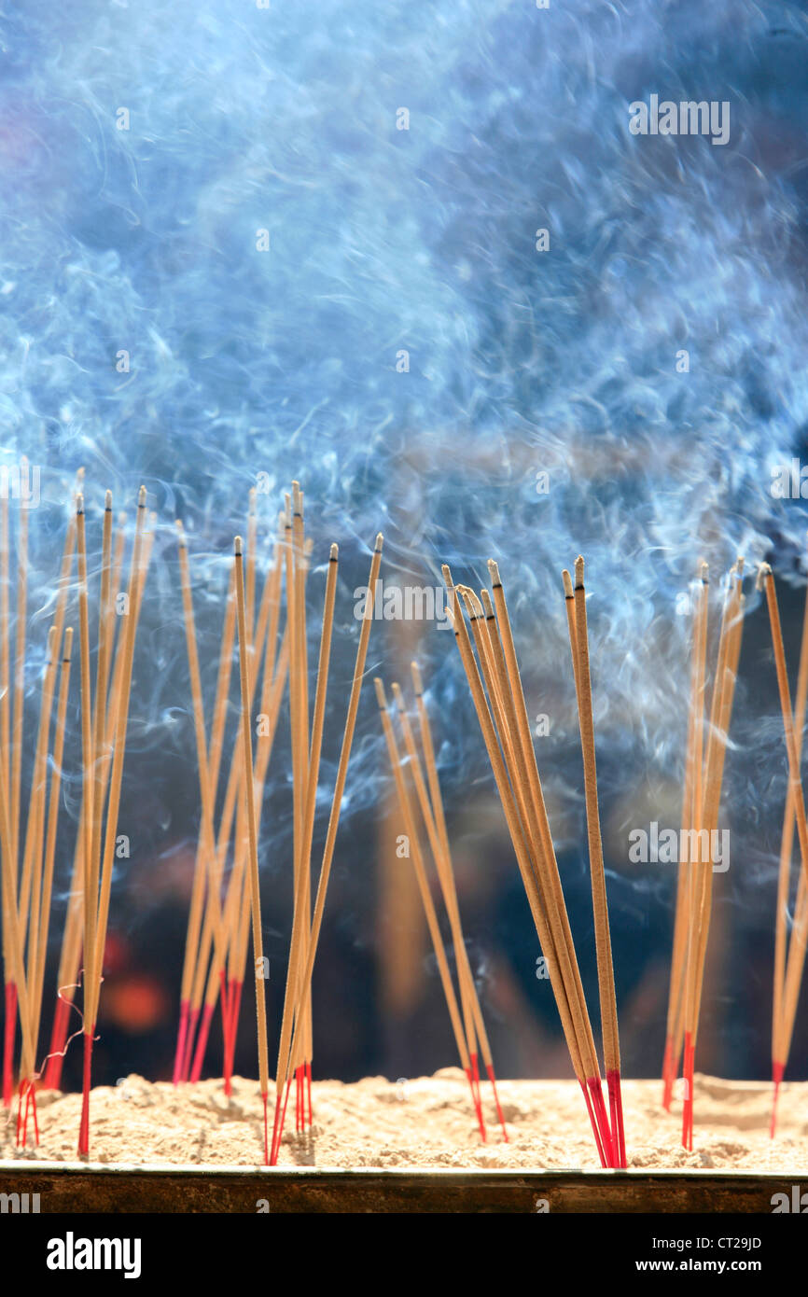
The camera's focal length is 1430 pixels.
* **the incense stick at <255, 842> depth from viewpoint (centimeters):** 62
